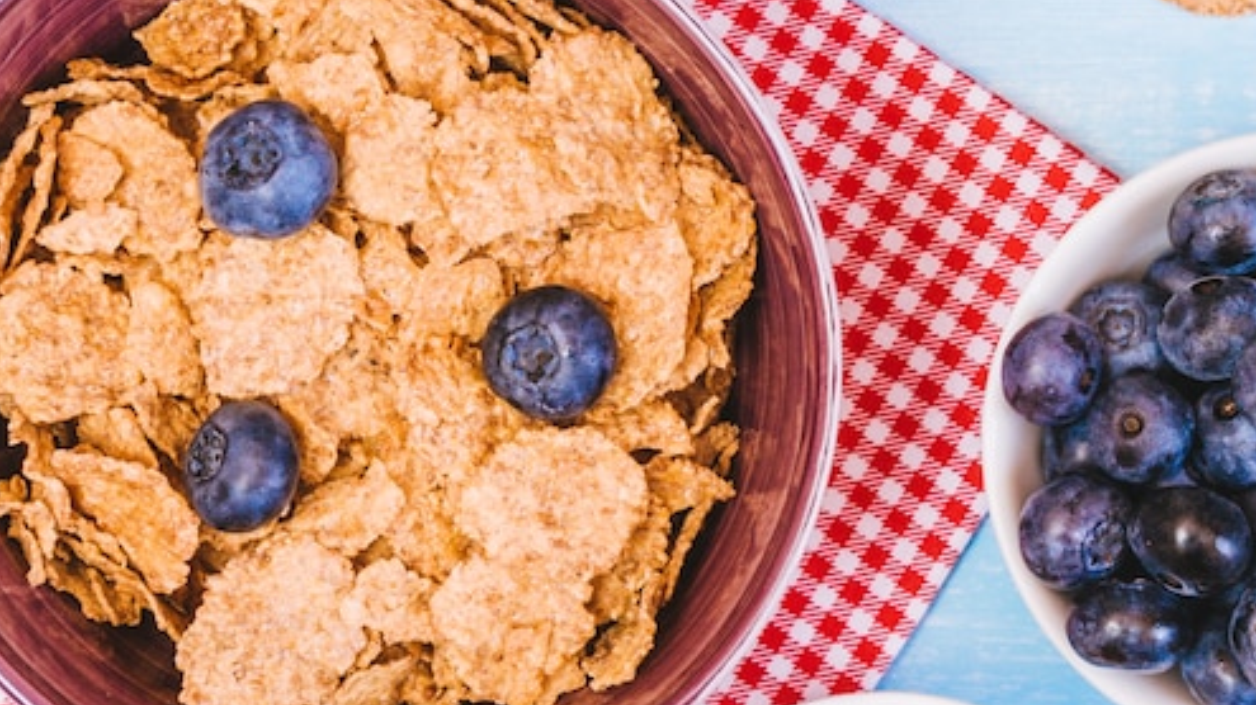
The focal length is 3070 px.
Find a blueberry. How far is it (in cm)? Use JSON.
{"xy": [267, 171], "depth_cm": 38.9}
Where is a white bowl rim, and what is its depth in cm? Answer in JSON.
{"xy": [1018, 460], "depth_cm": 41.1}
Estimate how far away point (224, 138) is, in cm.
39.1
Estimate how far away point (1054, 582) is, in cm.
40.2
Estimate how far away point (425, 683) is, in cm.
41.1
